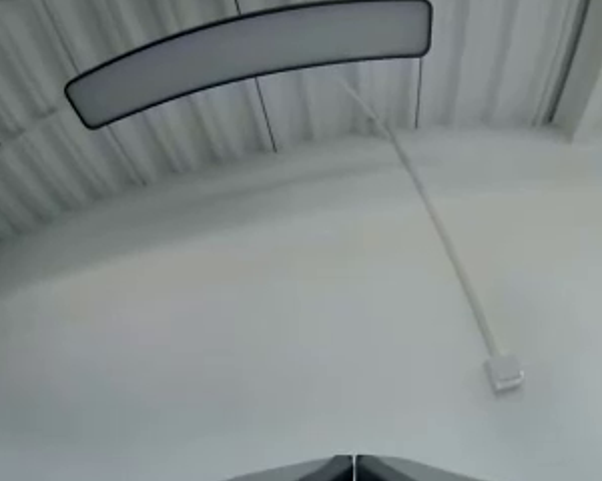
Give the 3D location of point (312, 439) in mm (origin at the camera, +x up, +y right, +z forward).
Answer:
(-497, 12, 657)

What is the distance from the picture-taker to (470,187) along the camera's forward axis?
116.7 cm

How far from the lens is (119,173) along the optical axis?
1650 mm

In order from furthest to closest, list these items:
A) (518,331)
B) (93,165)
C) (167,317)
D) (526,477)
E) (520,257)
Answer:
(93,165) → (167,317) → (520,257) → (518,331) → (526,477)

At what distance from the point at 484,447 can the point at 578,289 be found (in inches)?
25.42

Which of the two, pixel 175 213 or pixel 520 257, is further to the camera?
pixel 175 213

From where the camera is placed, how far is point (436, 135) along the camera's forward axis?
1.48m

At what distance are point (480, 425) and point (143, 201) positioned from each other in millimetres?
1769

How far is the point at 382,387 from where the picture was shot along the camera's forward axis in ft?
2.32

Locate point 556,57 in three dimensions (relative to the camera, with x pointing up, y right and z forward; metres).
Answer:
(1.075, 1.276, 1.213)

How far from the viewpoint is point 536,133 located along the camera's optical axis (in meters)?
1.41

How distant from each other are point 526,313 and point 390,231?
1.798 ft

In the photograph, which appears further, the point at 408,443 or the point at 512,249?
the point at 512,249

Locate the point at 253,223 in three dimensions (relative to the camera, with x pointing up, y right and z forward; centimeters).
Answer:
(7.1, -19.1, 126.7)

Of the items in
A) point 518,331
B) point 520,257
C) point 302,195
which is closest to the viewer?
point 518,331

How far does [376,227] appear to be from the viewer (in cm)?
110.7

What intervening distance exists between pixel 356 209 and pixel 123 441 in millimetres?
1142

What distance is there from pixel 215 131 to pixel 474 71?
1.31 metres

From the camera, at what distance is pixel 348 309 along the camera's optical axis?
89.7cm

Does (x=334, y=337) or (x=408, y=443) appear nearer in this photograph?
(x=408, y=443)

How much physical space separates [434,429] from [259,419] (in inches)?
18.24

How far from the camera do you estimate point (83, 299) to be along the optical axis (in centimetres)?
122.2

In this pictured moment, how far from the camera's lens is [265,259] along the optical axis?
111.4cm
